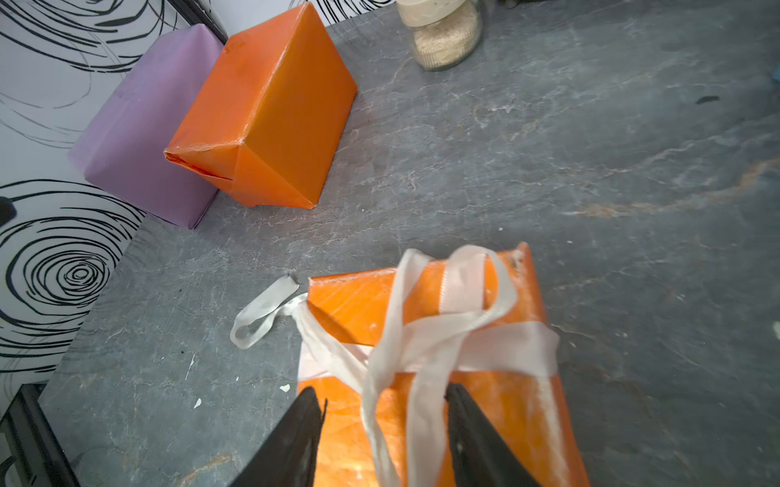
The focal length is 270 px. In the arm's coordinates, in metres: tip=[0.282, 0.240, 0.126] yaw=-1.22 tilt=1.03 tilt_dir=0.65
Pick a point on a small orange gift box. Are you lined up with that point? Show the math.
Small orange gift box: pixel (521, 401)
Where the gripper would land if lowered vertically: (406, 398)
Error right in the image ≈ 0.043 m
Error up in the image ≈ -0.002 m
Image right, in the arm's axes = (cos(yaw), sin(yaw)) = (cos(-1.22), sin(-1.22)) = (0.344, -0.939)
Image up, in the arm's axes = (-sin(yaw), cos(yaw)) = (0.939, 0.344)
Move = error right * image right + error up * image up = 0.043 * (0.344, -0.939) + (-0.002) * (0.939, 0.344) = (0.013, -0.041) m
Target = tip + move = (0.282, 0.240) + (0.013, -0.041) = (0.295, 0.199) m
Length of the move = sqrt(0.013^2 + (-0.041)^2) = 0.043 m
Lined up (within 0.02 m)? 0.043 >= 0.02, so no
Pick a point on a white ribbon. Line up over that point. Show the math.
White ribbon: pixel (440, 343)
Where the gripper would land if lowered vertically: (406, 398)
Error right in the image ≈ 0.014 m
Error up in the image ≈ 0.020 m
Image right, in the arm's axes = (cos(yaw), sin(yaw)) = (cos(-1.22), sin(-1.22)) = (0.344, -0.939)
Image up, in the arm's axes = (-sin(yaw), cos(yaw)) = (0.939, 0.344)
Move = error right * image right + error up * image up = 0.014 * (0.344, -0.939) + 0.020 * (0.939, 0.344) = (0.024, -0.006) m
Target = tip + move = (0.282, 0.240) + (0.024, -0.006) = (0.306, 0.234) m
Length of the move = sqrt(0.024^2 + (-0.006)^2) = 0.025 m
Lined up already (within 0.02 m)? 0.025 >= 0.02, so no
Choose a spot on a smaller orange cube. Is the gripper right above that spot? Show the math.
Smaller orange cube: pixel (258, 134)
Where the gripper would land if lowered vertically: (406, 398)
Error right in the image ≈ -0.133 m
Error up in the image ≈ 0.197 m
Image right, in the arm's axes = (cos(yaw), sin(yaw)) = (cos(-1.22), sin(-1.22)) = (0.344, -0.939)
Image up, in the arm's axes = (-sin(yaw), cos(yaw)) = (0.939, 0.344)
Move = error right * image right + error up * image up = -0.133 * (0.344, -0.939) + 0.197 * (0.939, 0.344) = (0.139, 0.193) m
Target = tip + move = (0.282, 0.240) + (0.139, 0.193) = (0.421, 0.433) m
Length of the move = sqrt(0.139^2 + 0.193^2) = 0.238 m
Lined up (within 0.02 m)? 0.238 >= 0.02, so no
